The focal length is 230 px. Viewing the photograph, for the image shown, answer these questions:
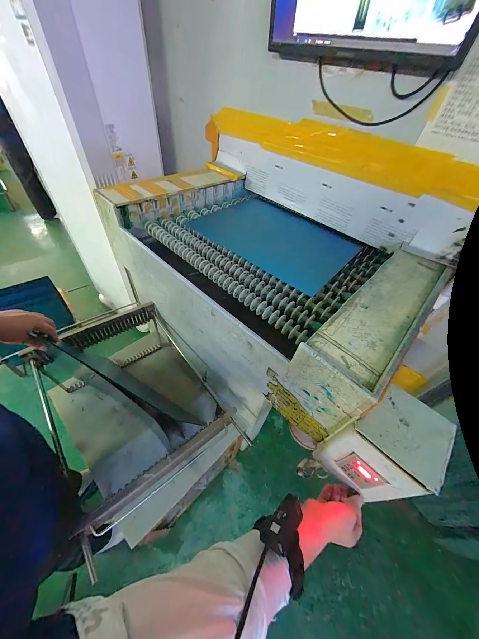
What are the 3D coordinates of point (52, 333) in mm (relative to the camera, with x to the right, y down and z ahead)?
(-475, 35, 576)

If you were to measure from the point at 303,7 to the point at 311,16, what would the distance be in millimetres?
30

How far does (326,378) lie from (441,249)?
60.4 centimetres

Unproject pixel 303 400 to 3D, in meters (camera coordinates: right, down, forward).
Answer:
(0.133, 0.168, 0.473)

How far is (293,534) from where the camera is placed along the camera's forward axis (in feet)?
1.046

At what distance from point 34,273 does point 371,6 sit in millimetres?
2791

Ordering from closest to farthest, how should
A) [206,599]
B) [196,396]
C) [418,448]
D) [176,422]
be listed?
[206,599] → [418,448] → [176,422] → [196,396]

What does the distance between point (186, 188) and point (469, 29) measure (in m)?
0.774

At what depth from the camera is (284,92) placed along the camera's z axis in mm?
787

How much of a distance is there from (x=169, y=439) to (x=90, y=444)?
10.22 inches

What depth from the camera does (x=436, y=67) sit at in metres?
0.502

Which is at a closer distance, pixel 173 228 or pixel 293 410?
pixel 293 410

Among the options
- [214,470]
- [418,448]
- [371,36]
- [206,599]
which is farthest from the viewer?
[214,470]

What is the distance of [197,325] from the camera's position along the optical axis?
671mm

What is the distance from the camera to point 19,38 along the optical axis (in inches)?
29.19

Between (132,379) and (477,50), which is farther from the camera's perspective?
(132,379)

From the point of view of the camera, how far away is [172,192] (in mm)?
811

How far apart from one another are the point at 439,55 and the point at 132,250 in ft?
2.963

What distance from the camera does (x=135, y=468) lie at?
2.320 feet

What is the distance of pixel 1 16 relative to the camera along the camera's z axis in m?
0.723

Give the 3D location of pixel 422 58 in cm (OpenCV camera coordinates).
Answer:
(40.6, -58.0, 50.4)

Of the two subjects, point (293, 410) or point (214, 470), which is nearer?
point (293, 410)

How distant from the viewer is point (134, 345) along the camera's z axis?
1015 mm
